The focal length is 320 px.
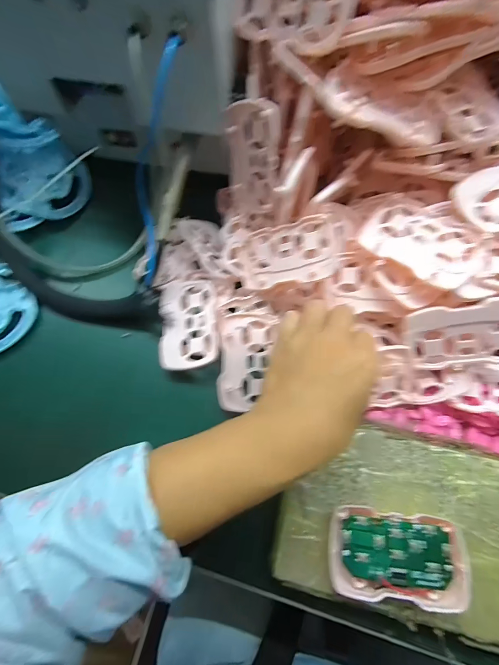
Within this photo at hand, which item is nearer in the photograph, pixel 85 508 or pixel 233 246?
pixel 85 508

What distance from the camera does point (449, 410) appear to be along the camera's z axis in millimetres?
282

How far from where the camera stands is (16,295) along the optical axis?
33.2cm

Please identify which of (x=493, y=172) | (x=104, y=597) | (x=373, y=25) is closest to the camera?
(x=104, y=597)

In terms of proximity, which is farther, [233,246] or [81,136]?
[81,136]

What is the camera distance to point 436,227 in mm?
262

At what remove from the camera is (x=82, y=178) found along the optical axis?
15.16 inches

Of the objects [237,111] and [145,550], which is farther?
[237,111]

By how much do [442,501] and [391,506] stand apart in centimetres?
4.0

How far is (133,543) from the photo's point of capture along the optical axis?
147 mm

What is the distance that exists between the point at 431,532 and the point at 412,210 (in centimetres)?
24.8

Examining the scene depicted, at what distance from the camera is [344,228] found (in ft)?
0.94

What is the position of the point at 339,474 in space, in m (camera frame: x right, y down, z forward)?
(0.070, 0.113, 0.251)

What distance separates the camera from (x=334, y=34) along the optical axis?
0.757ft

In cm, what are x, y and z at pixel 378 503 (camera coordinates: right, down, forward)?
(9.9, 13.2, 24.4)

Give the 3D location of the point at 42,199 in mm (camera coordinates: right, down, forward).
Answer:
(-243, -155, 366)

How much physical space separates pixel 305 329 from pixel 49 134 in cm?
40.1

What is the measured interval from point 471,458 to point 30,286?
0.45 meters

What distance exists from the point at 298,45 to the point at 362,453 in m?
0.31

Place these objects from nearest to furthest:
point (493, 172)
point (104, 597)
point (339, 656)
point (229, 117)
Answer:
point (104, 597) → point (493, 172) → point (229, 117) → point (339, 656)

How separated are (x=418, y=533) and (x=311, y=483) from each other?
0.253 feet

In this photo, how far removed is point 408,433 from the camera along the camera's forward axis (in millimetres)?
264

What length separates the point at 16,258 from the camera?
34.3cm
